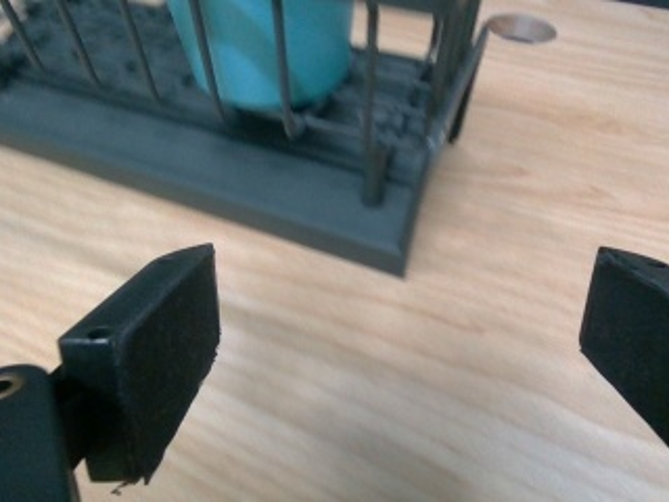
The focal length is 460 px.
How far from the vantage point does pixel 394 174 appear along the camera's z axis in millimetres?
177

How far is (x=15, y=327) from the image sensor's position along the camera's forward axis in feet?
0.53

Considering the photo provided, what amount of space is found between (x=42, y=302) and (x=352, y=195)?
119 millimetres

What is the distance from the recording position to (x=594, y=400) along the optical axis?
0.14 metres

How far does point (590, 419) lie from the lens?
13.8 cm

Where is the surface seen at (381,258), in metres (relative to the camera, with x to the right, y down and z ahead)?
(0.018, 0.003, 0.170)

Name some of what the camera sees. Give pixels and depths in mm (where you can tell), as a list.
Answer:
- table (592, 157): 223 mm
- wire rack (224, 174)

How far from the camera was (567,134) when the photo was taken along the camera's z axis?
23.5cm

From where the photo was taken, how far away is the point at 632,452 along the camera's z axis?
131 mm

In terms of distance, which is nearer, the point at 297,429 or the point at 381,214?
the point at 297,429

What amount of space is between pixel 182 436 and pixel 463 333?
96 millimetres

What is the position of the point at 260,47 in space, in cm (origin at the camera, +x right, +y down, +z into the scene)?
(-2.3, -6.4, 14.2)

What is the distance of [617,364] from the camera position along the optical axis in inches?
3.22

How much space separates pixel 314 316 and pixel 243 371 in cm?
3.1

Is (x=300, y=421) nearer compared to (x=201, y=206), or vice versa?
(x=300, y=421)

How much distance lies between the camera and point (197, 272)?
0.08 meters

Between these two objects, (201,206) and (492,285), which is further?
(201,206)

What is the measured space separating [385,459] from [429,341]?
0.138ft
